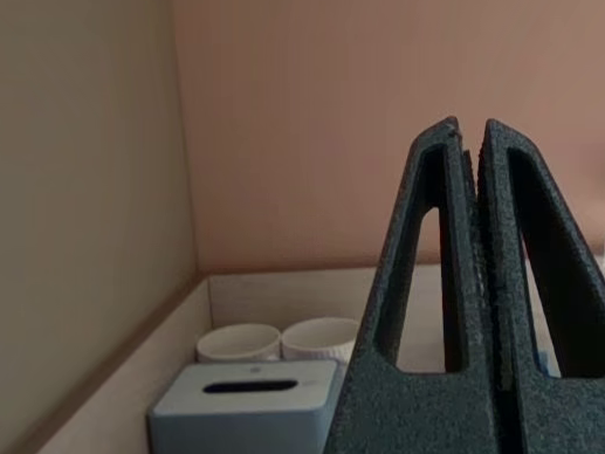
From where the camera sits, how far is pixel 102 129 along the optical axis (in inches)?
26.23

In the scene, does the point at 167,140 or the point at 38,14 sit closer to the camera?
the point at 38,14

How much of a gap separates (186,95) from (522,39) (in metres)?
0.372

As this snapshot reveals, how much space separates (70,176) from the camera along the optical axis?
2.030 ft

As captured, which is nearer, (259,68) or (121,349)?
(121,349)

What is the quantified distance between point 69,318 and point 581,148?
0.540 meters

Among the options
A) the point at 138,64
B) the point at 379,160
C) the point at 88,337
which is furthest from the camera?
the point at 379,160

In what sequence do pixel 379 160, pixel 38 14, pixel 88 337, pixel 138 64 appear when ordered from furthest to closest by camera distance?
pixel 379 160
pixel 138 64
pixel 88 337
pixel 38 14

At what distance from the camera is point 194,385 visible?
758mm

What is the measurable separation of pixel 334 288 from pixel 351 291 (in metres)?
0.020

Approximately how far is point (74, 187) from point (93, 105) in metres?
0.076

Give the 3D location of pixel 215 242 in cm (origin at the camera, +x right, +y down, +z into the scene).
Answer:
(-9.6, 1.6, 90.0)

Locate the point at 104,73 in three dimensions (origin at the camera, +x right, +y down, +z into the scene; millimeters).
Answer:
(-167, -133, 670)

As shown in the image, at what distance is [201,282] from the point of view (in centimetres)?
88.3

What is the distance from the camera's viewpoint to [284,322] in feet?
2.930

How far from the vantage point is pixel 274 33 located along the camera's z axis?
2.687 feet

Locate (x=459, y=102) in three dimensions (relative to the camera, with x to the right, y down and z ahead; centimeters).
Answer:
(17.3, -13.7, 80.8)

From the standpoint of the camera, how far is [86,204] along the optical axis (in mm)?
640

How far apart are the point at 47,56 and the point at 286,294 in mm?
404

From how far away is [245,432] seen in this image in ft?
2.282

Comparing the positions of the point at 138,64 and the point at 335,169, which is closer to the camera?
the point at 138,64

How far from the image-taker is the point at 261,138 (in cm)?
85.6

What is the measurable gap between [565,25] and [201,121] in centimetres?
41.1
